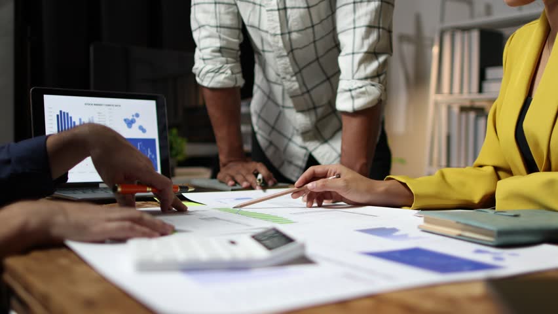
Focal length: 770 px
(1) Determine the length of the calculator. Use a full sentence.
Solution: The estimated length of the calculator is 19 cm.
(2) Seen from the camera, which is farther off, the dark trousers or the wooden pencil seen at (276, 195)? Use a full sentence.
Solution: When the dark trousers and the wooden pencil seen at (276, 195) are compared by camera distance, the farther is the dark trousers.
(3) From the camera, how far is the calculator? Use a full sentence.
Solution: Looking through the camera, the calculator is about 83 cm away.
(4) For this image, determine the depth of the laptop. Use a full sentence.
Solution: The camera's distance to the laptop comes out to 137 cm.
